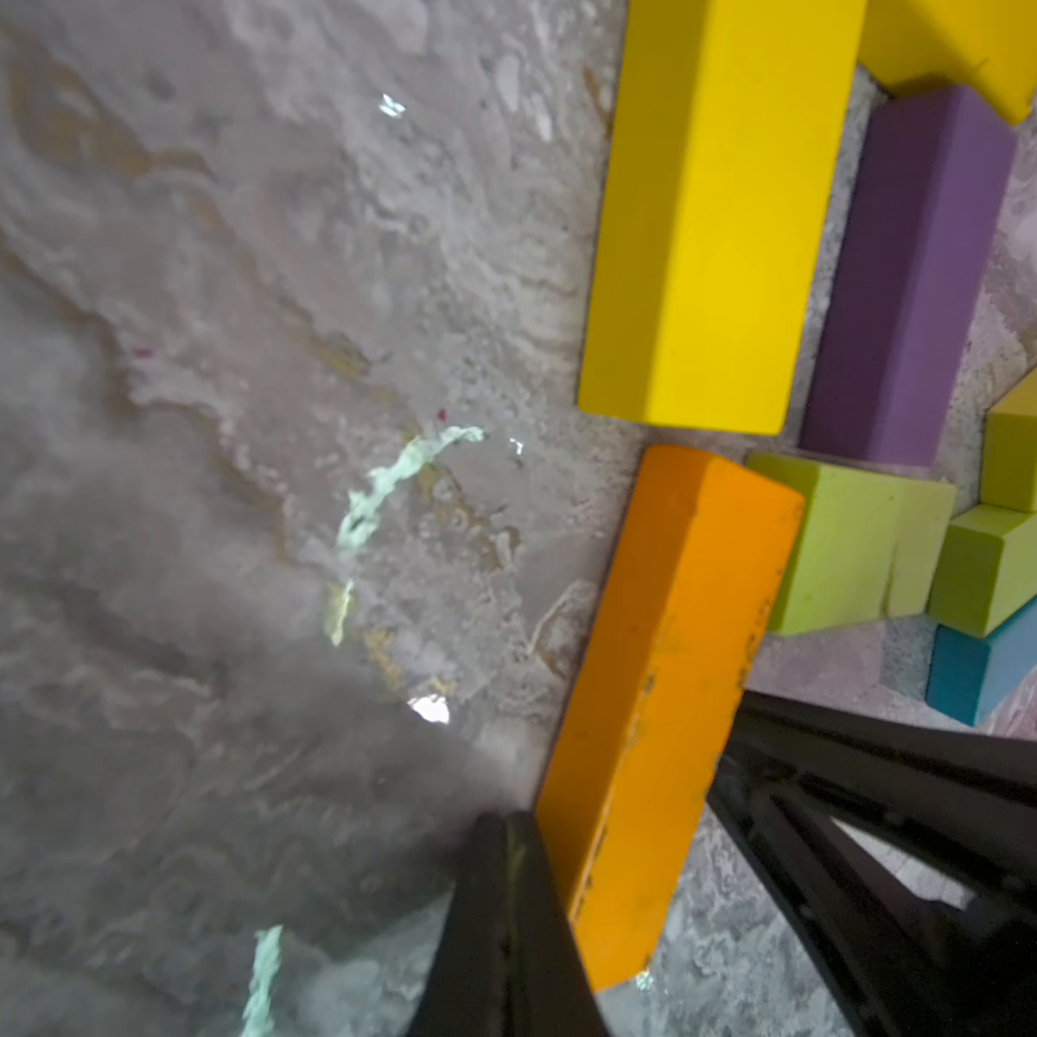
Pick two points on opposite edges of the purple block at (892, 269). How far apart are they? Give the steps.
Physical size: about 2.9 cm
Edge pixels: (840, 257), (978, 289)
Apparent size = sqrt((978 - 840)^2 + (289 - 257)^2) = 142 px
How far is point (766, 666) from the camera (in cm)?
13.4
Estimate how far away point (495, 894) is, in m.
0.07
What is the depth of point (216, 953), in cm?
7.4
